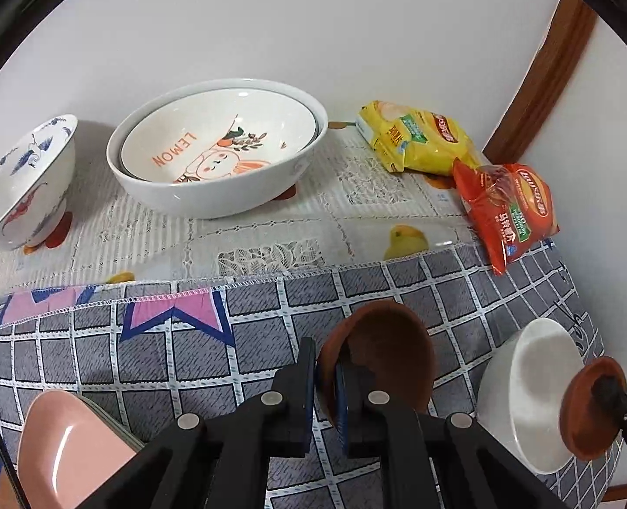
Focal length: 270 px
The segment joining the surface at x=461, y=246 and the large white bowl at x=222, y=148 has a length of 261 mm.
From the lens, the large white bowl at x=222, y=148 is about 256 mm away.
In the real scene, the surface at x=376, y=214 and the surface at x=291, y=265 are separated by 105 mm, point to point.
